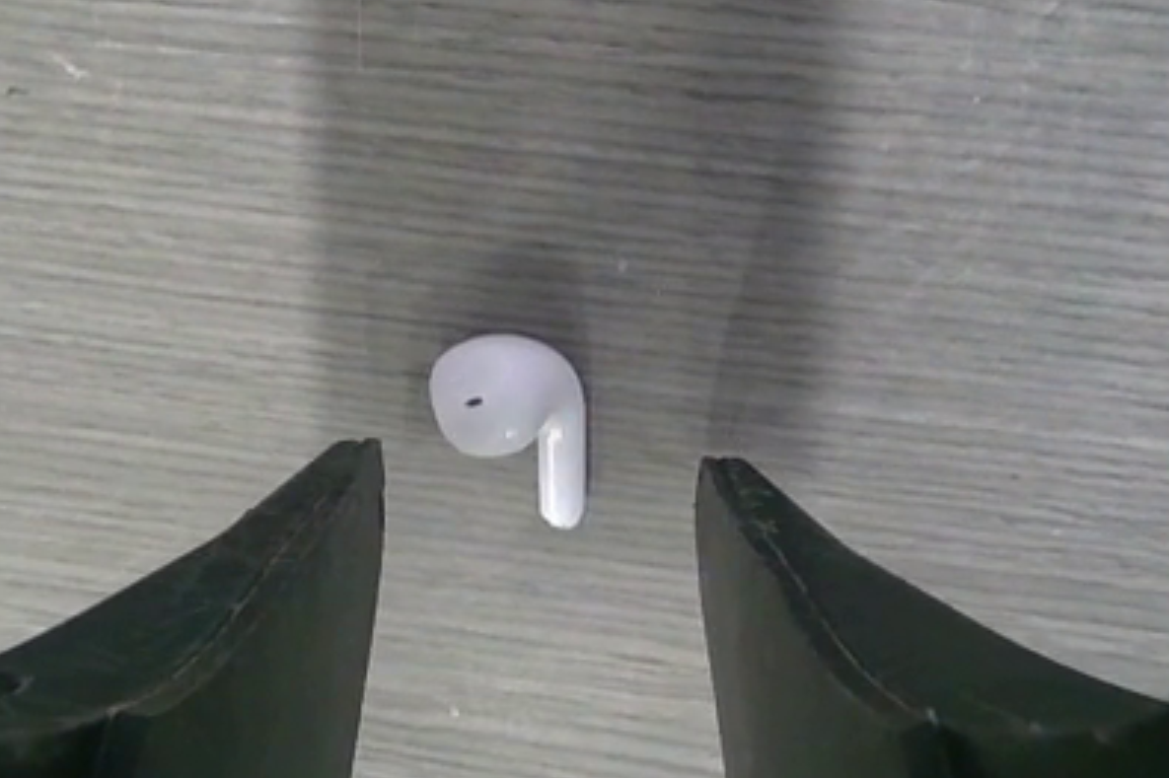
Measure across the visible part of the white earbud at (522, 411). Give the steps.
Actual size ≈ 2.4 cm
Edge pixels: (448, 352), (584, 462)
Size in pixels = √((584 - 448)² + (462 - 352)²) = 175 px
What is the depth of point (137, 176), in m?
0.144
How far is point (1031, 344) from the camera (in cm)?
14.2
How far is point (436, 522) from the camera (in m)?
0.166
